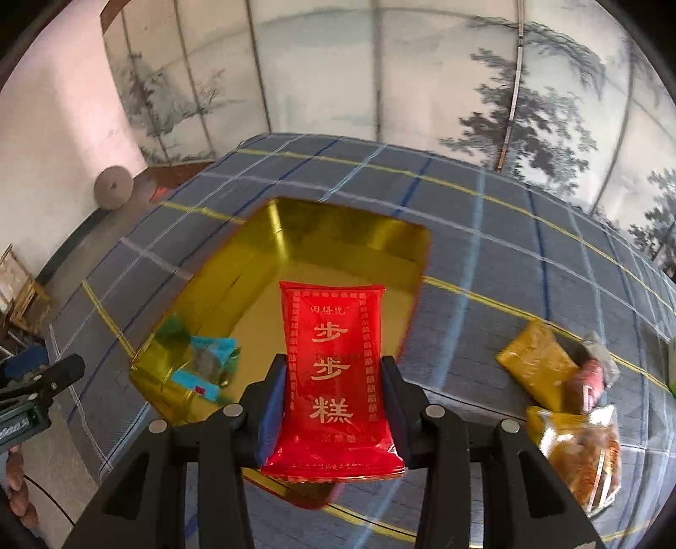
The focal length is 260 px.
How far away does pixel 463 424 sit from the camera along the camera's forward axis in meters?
0.066

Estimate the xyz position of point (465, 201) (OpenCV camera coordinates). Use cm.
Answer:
(19.6, -13.5, 33.2)

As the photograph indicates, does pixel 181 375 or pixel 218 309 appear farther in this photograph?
pixel 218 309

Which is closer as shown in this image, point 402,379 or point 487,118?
point 402,379

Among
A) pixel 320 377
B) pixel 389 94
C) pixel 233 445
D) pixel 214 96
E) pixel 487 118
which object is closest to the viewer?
pixel 233 445

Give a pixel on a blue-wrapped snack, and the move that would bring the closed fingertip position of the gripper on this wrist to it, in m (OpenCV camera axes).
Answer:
(207, 367), offset (-0.096, 0.021, 0.046)

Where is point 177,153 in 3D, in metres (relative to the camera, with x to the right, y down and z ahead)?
(-1.056, -0.940, 1.342)

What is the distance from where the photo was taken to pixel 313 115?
896 mm

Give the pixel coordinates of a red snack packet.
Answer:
(335, 375)

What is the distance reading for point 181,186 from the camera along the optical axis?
43.7 centimetres

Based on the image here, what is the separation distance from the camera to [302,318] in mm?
126

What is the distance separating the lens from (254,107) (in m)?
0.923

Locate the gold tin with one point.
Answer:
(270, 236)

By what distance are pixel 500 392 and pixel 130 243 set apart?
53.0cm

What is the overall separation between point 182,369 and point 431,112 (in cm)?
99.3

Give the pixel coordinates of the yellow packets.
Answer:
(537, 362)

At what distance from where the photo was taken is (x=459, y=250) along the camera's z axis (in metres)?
0.268

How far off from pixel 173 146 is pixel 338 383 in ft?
6.236

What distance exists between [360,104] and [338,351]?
3.346 ft

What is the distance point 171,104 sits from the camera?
1015 millimetres

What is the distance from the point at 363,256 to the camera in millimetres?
266
